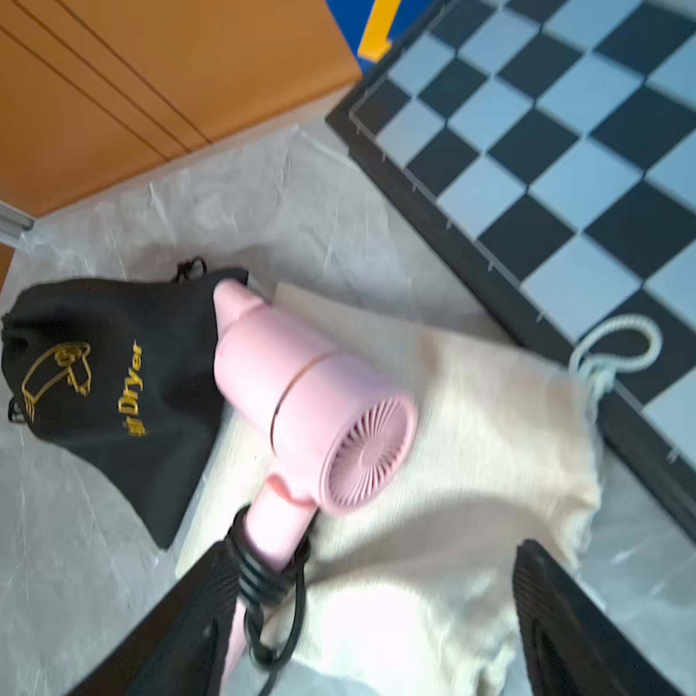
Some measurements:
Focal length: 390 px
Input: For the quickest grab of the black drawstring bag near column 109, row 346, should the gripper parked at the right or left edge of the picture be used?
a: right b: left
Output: b
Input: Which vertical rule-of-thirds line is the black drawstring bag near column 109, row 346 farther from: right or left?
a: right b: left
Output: a
